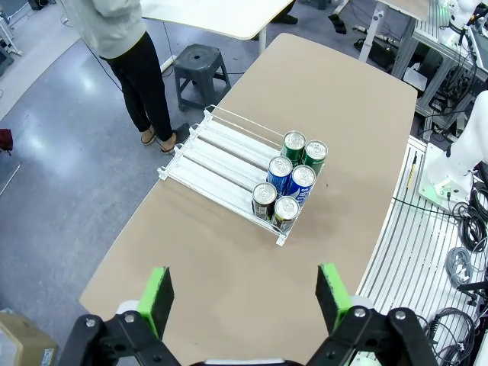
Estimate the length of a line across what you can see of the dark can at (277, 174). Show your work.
Physical size ≈ 4.7 cm
Endpoints: (268, 172), (289, 177)
Size in pixels = √((289 - 268)² + (177 - 172)²) = 22 px
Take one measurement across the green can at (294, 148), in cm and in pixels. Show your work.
Physical size ≈ 4.5 cm
Endpoints: (283, 146), (302, 150)
Size in pixels = √((302 - 283)² + (150 - 146)²) = 19 px
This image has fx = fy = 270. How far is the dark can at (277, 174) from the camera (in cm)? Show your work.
Distance = focal length · physical size / size in pixels = 270 · 4.7 / 22 = 57.7 cm
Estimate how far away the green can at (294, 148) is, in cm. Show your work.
Distance = focal length · physical size / size in pixels = 270 · 4.5 / 19 = 63.9 cm
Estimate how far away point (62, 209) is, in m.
1.65
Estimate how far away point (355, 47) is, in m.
2.26
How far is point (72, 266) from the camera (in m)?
1.49
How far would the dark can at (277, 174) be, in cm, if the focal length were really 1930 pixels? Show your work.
Distance = focal length · physical size / size in pixels = 1930 · 4.7 / 22 = 412.3 cm
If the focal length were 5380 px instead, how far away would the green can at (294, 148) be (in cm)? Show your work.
Distance = focal length · physical size / size in pixels = 5380 · 4.5 / 19 = 1274.2 cm
